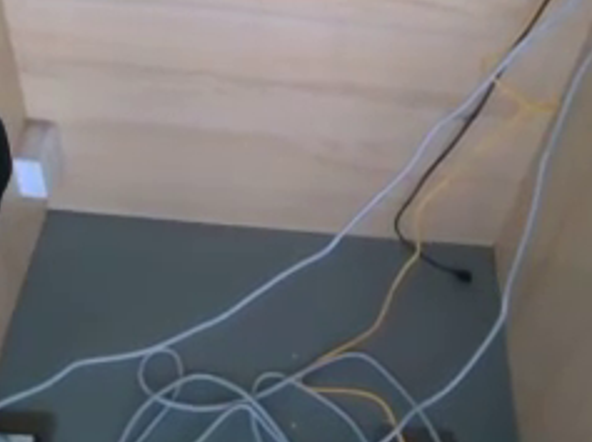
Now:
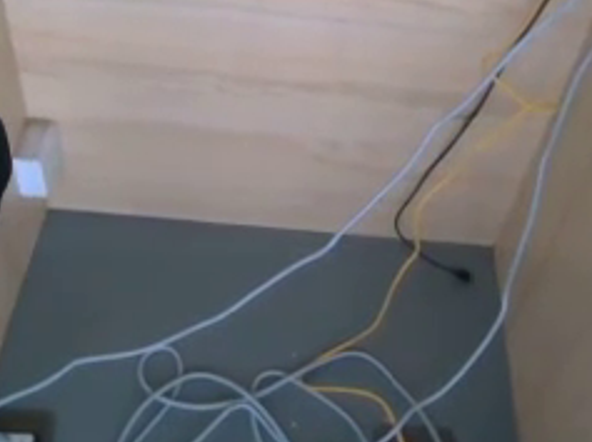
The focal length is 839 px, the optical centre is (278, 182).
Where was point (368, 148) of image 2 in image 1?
[368, 149]
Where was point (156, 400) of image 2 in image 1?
[156, 402]
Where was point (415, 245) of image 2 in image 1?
[416, 247]
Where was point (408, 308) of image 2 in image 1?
[408, 309]
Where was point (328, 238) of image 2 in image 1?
[328, 239]
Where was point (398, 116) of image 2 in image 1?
[398, 117]
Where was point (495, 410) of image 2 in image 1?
[496, 411]
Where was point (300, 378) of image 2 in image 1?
[301, 379]
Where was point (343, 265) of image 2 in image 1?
[343, 267]
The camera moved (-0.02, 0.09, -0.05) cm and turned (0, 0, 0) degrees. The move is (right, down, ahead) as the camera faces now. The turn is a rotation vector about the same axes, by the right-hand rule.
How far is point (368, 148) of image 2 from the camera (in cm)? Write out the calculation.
Same point in image 1: (368, 149)
Lens distortion: small
With the camera's turn undone = (368, 149) rotated by (0, 0, 0) degrees = (368, 149)
Parallax in y = 149 - 148 = 1 px, too small to triangulate
Depth ≈ 122.3 cm
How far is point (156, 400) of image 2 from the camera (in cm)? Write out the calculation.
Same point in image 1: (156, 402)
Lens distortion: small
With the camera's turn undone = (156, 402) rotated by (0, 0, 0) degrees = (156, 402)
Parallax in y = 402 - 400 = 2 px, too small to triangulate
Depth ≈ 117.5 cm
